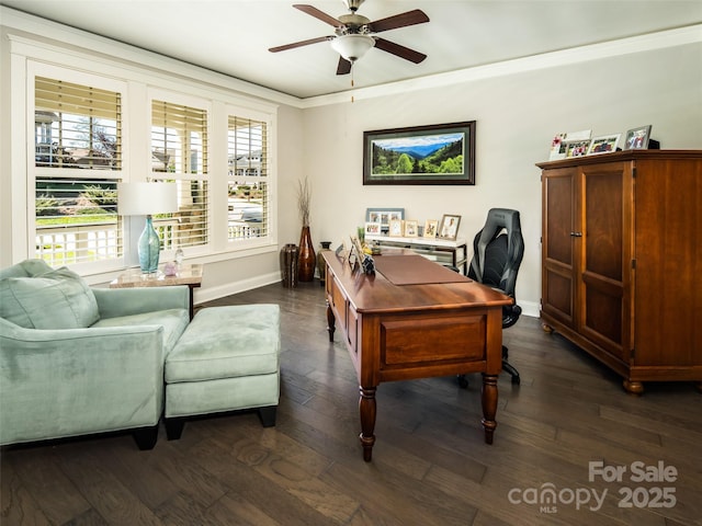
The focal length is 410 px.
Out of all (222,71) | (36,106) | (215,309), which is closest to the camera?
(215,309)

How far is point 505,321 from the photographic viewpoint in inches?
106

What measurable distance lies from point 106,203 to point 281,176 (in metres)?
2.51

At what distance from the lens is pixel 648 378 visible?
2.63m

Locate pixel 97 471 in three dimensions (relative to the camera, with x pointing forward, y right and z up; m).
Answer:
(1.86, -1.16, -0.95)

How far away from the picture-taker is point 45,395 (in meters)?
1.87

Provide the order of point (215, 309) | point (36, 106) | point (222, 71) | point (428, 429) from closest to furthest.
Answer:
point (428, 429) → point (215, 309) → point (36, 106) → point (222, 71)

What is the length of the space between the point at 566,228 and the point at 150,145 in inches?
158

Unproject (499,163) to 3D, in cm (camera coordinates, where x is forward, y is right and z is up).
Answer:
(452, 165, 110)

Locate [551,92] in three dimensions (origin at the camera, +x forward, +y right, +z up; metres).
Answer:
(4.13, 2.03, 1.73)

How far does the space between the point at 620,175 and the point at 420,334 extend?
1.93 metres

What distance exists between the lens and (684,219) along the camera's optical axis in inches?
102

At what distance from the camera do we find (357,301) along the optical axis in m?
1.90

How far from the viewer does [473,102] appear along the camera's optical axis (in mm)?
4637

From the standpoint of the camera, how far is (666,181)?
8.47 ft

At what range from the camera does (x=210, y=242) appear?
4.96 m

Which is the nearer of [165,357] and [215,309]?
[165,357]

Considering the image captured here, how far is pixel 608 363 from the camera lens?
2.84 m

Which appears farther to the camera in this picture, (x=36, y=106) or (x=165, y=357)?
(x=36, y=106)

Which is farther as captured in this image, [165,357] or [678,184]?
[678,184]

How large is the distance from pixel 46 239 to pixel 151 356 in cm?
234

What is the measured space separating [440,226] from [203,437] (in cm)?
361

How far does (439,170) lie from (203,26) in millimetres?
2893
